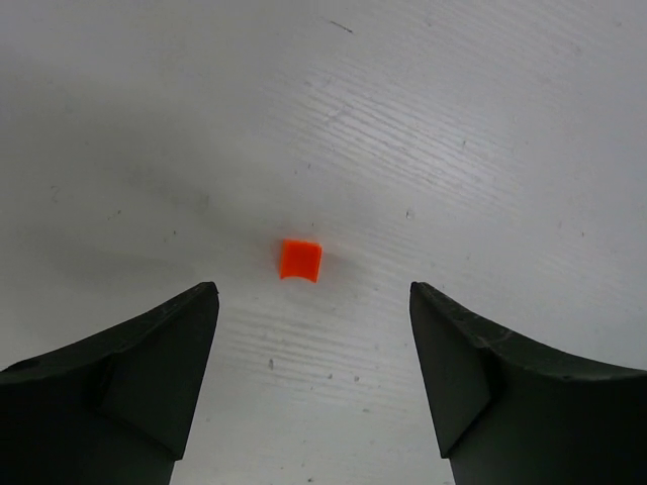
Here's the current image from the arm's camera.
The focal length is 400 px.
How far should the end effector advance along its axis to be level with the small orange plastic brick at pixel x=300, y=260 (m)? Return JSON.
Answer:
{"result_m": 0.021}
